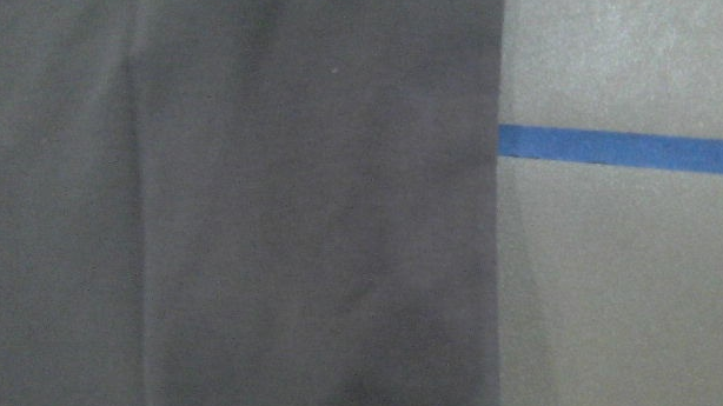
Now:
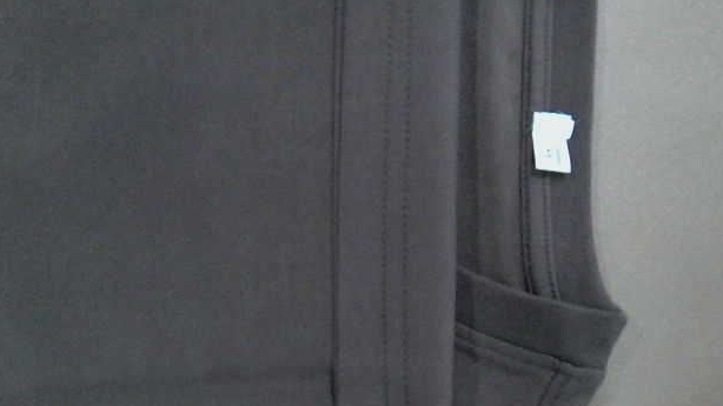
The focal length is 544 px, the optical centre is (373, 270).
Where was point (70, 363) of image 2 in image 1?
out of view
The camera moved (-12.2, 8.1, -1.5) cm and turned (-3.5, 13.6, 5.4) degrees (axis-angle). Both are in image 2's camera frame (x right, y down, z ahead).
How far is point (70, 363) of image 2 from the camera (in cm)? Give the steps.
In image 1: out of view, so can't triangulate
Depth ~ 16.4 cm
